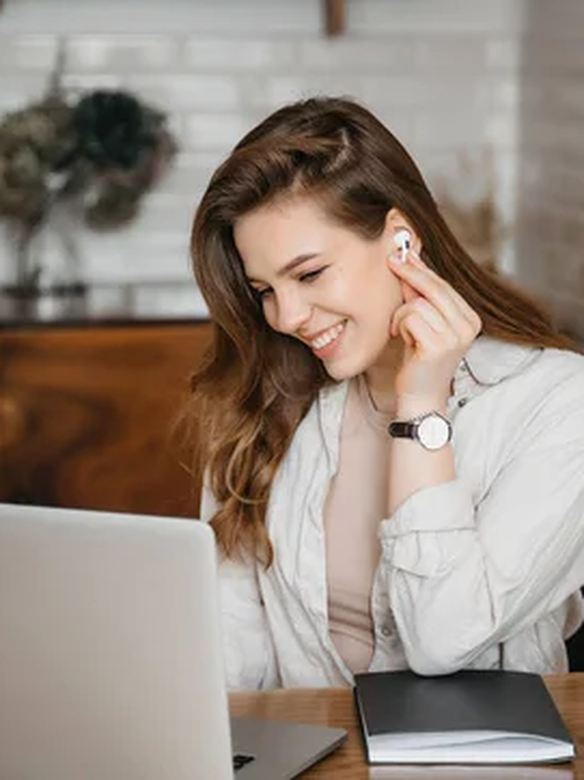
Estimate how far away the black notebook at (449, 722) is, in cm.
170.1
